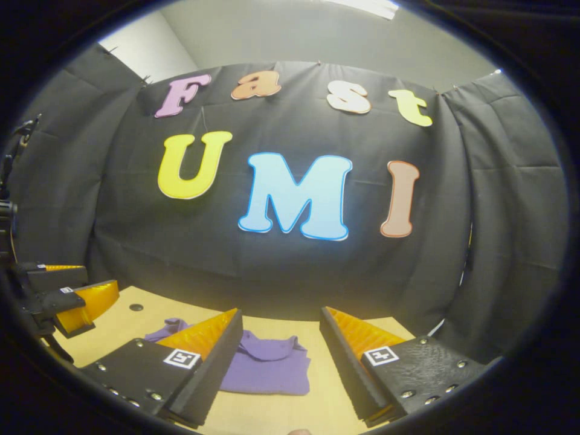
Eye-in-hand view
### What is the distance between the camera and point <229, 302>? Measure in inches.
22.8in.

### Find the real distance, not the image one, between point <303, 180> and point <264, 180>. Measure in inches.
4.9in.

### Tell me the distance from the viewpoint to point <234, 103>. Measure in inches.
25.1in.

